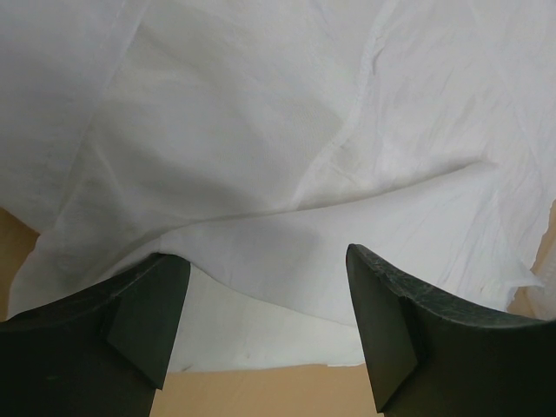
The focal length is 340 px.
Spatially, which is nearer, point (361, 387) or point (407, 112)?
point (407, 112)

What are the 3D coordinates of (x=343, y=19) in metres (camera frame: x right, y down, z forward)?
(0.030, -0.093, 0.162)

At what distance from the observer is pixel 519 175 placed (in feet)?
1.266

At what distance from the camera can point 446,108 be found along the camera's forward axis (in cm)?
24.2

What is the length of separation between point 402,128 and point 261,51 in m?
0.115

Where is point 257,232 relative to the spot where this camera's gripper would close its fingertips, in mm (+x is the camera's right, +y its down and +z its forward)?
(-5, -7, 19)

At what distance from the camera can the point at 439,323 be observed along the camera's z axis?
2.58 inches

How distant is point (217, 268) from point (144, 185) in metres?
0.051

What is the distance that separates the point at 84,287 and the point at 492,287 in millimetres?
461

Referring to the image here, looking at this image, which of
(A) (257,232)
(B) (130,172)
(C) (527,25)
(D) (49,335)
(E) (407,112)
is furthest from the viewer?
(C) (527,25)

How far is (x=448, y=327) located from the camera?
6.2cm

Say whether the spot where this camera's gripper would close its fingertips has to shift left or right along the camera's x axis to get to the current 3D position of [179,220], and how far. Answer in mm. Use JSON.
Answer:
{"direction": "left", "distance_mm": 37}

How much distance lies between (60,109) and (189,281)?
0.085 meters

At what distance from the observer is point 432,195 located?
0.259 m

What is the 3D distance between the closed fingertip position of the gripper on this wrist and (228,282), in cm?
3.0

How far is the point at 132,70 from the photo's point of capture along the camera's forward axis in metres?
0.116

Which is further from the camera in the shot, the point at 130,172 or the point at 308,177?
the point at 308,177

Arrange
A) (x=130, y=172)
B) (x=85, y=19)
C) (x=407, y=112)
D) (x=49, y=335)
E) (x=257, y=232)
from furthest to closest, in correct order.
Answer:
(x=407, y=112) → (x=257, y=232) → (x=130, y=172) → (x=85, y=19) → (x=49, y=335)

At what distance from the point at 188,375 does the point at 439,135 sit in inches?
8.91

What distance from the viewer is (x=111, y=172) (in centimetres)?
12.0

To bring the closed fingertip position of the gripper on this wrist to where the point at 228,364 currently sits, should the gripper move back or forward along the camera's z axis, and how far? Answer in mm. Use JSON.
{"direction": "forward", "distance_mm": 32}

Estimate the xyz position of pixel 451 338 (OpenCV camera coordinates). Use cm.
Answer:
(3.1, 2.3, 6.1)

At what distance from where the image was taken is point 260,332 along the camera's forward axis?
0.620 feet

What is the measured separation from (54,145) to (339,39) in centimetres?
13.2

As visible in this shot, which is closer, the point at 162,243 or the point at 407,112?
the point at 162,243

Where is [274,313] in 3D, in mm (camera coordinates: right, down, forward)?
(-4, 56, 191)

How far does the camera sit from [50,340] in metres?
0.061
